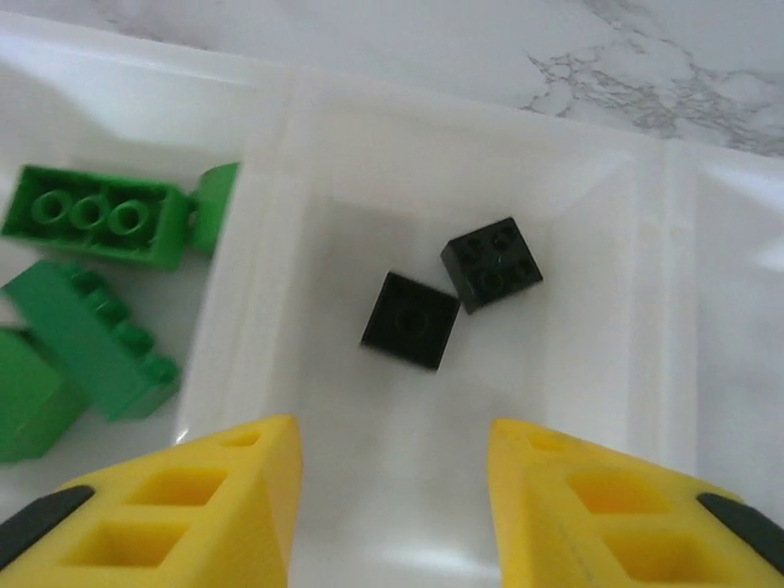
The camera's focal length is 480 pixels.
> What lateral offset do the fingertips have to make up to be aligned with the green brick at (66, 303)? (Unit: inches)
Left by 4.7 in.
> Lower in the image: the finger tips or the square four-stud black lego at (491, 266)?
The finger tips.
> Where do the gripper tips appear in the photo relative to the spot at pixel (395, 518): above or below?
Above.
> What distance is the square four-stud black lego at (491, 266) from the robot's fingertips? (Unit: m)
0.123 m.
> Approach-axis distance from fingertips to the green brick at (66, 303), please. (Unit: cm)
7.7 cm.
